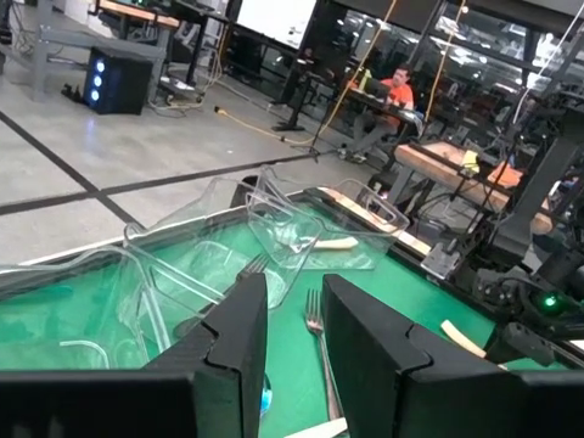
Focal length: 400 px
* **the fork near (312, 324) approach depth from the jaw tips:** 344 millimeters
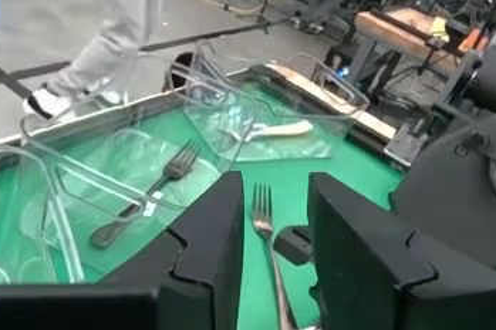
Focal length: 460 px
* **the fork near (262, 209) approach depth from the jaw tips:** 377 millimeters
